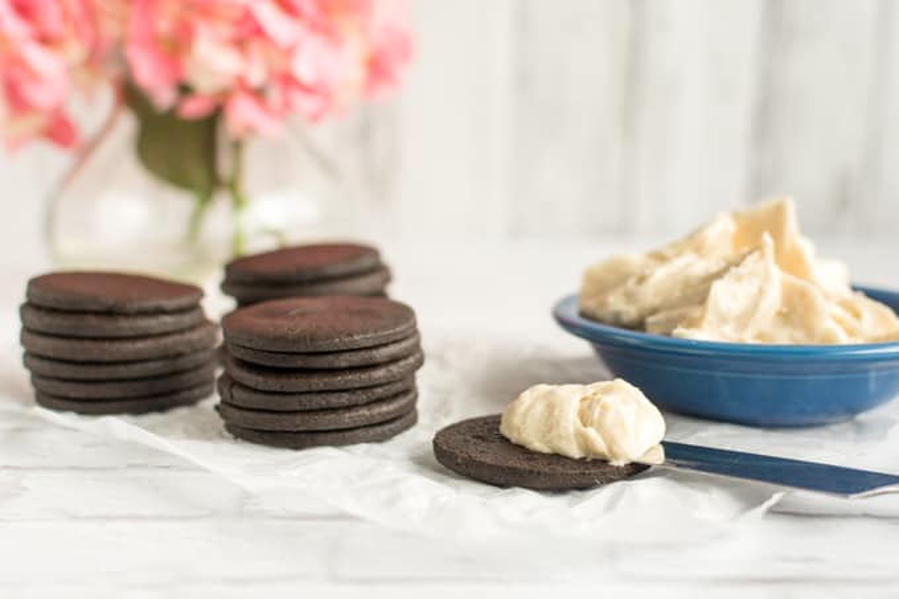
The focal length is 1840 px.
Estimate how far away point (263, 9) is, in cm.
67.7
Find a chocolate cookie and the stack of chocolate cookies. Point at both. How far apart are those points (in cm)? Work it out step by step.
Chocolate cookie: at (518, 460), depth ≈ 51.7 cm
Stack of chocolate cookies: at (319, 370), depth ≈ 55.1 cm
Difference in the image plane ≈ 6.3 cm
Depth difference = 55.1 - 51.7 = 3.4 cm
Total distance = √(difference in the image plane² + depth difference²) = √(6.3² + 3.4²) = 7.2 cm
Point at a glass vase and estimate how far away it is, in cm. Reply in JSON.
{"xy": [175, 216], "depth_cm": 76.4}
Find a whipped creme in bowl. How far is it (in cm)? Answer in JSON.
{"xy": [737, 287], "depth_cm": 56.7}
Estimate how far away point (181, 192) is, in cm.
74.7
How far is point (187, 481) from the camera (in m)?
0.528
